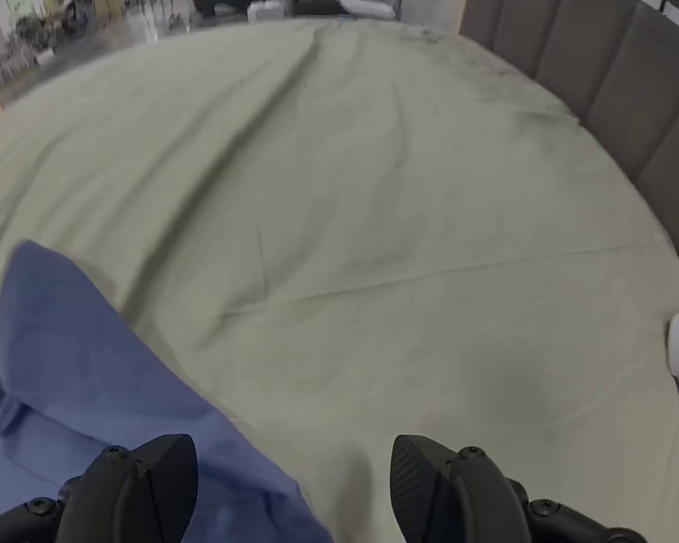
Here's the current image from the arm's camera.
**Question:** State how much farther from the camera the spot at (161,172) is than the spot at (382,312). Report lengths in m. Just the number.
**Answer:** 0.04

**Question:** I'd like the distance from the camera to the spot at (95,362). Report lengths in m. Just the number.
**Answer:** 0.12

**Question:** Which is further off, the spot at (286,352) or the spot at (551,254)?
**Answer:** spot at (551,254)

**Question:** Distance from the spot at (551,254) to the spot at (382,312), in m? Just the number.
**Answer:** 0.16

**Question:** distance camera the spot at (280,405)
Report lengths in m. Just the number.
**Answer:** 0.13

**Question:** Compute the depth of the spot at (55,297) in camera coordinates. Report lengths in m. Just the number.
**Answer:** 0.13

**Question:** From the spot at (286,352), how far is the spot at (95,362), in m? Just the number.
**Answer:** 0.10

